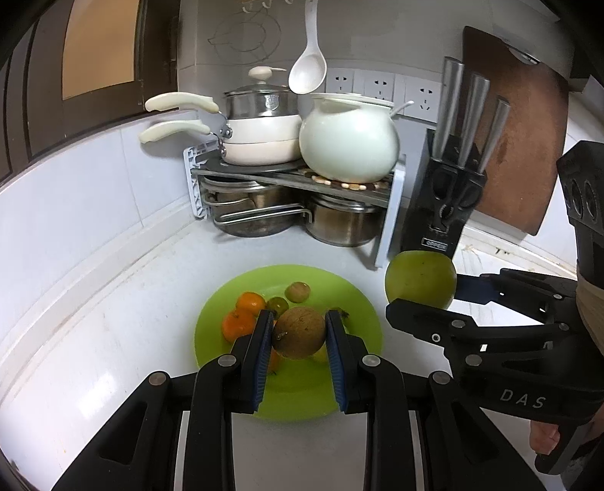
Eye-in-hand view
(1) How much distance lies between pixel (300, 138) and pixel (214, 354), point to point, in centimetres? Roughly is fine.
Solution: about 31 cm
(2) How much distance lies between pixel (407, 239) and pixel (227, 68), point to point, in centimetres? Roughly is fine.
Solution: about 50 cm
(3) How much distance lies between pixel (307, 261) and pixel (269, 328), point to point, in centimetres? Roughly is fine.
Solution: about 29 cm
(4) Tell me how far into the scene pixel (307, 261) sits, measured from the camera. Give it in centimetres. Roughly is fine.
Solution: about 40 cm
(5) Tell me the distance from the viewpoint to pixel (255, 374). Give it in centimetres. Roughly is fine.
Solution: about 7 cm
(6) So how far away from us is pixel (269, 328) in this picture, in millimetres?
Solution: about 107 mm
